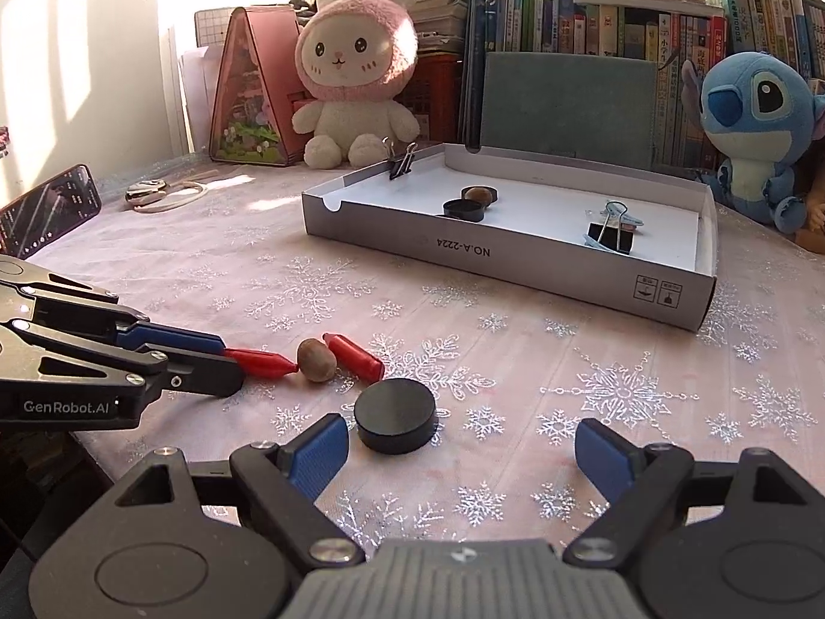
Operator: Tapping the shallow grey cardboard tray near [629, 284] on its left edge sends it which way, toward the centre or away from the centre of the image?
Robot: away from the centre
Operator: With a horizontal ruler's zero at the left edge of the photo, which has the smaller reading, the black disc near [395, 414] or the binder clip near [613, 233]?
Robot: the black disc
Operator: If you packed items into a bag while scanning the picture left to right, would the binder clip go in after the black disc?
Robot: yes
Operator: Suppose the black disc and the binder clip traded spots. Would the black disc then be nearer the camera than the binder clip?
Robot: no
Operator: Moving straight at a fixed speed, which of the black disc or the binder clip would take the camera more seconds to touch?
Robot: the binder clip
